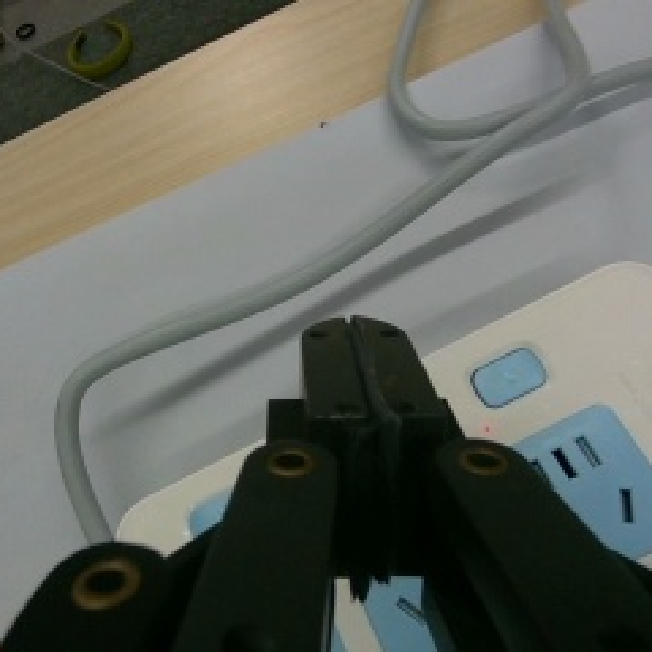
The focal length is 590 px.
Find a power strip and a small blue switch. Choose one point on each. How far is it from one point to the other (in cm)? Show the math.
Power strip: at (599, 378), depth ~ 14.8 cm
Small blue switch: at (506, 376), depth ~ 15.4 cm
Gap across the image ~ 2.2 cm
Depth gap = 15.4 - 14.8 = 0.6 cm
Distance = sqrt(gap across the image**2 + depth gap**2) = sqrt(2.2**2 + 0.6**2) = 2.3 cm
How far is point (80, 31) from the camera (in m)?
1.355
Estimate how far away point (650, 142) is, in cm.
20.2
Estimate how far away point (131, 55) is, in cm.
128.9
